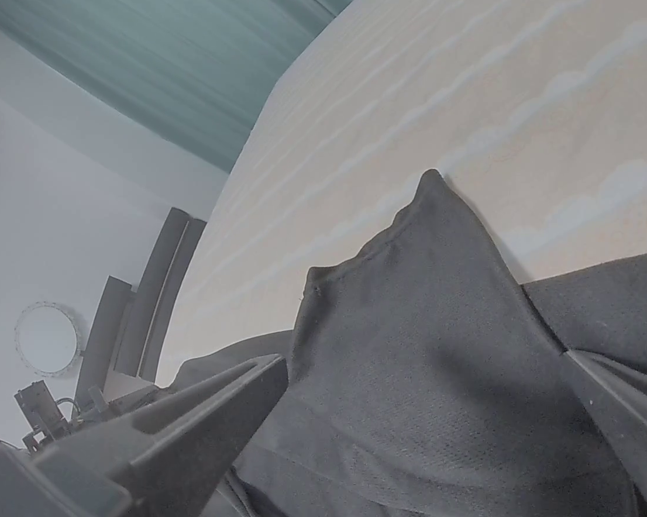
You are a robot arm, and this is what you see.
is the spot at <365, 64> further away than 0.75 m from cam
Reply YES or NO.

NO.

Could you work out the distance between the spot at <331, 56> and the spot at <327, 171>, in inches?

Close to 17.9 in.

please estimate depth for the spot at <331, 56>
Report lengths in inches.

The depth is 24.0 in.

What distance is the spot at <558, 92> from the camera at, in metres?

0.115 m, roughly.

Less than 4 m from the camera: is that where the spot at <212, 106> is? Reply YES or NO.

YES.

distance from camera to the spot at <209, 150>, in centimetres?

I'd say 238.8 cm.

